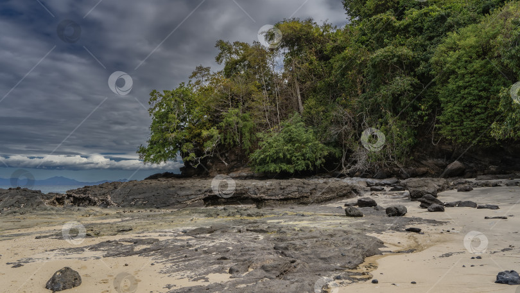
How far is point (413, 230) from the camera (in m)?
5.283
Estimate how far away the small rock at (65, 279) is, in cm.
318.2
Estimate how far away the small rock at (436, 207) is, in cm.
737.7
